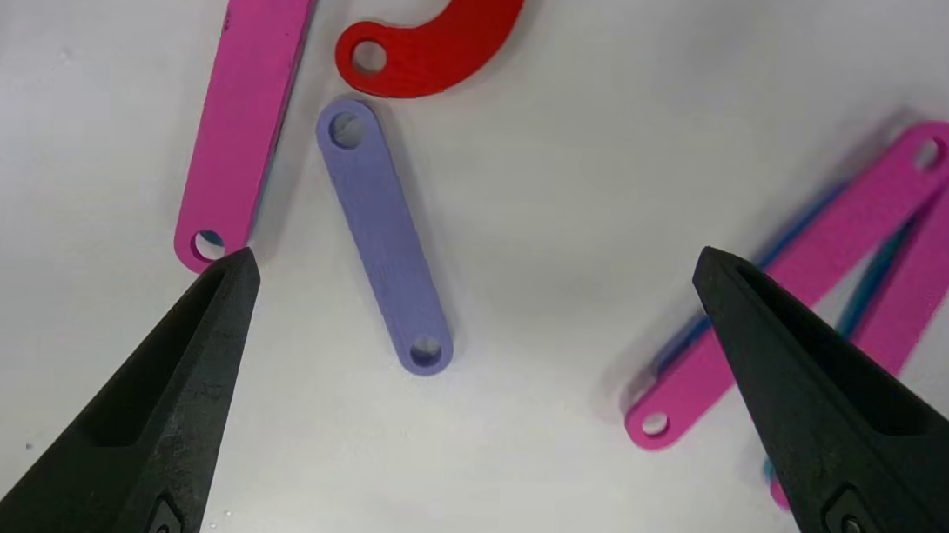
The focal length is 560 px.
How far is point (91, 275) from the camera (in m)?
0.17
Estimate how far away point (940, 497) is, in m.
0.07
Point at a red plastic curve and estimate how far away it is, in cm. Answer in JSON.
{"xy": [438, 51], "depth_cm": 15.2}
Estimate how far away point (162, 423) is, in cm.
7.7
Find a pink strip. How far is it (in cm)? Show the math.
Position in the image: (267, 16)
Edges: (203, 112), (279, 132)
Apparent size = √((279 - 203)² + (132 - 112)²) = 79 px
Real size ≈ 2.1 cm
Depth = focal length · real size / apparent size = 560 · 2.1 / 79 = 14.9 cm
